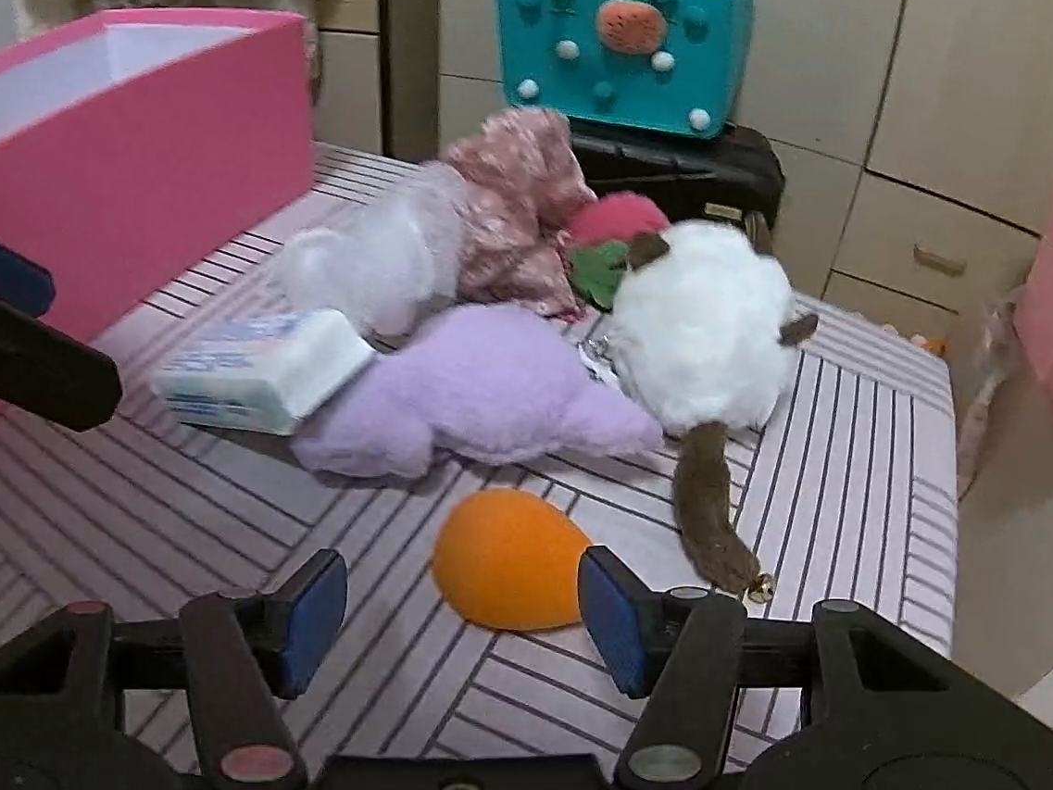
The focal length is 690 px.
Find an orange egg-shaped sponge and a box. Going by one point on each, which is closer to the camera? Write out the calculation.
Orange egg-shaped sponge: pixel (507, 555), depth ~ 17.9 cm
Box: pixel (117, 145), depth ~ 25.3 cm
Comparison: 17.9 < 25.3
Closer: orange egg-shaped sponge
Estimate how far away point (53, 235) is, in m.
0.243
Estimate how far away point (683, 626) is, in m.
0.105
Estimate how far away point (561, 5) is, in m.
0.720
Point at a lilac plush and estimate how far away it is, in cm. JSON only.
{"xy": [487, 383], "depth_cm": 21.8}
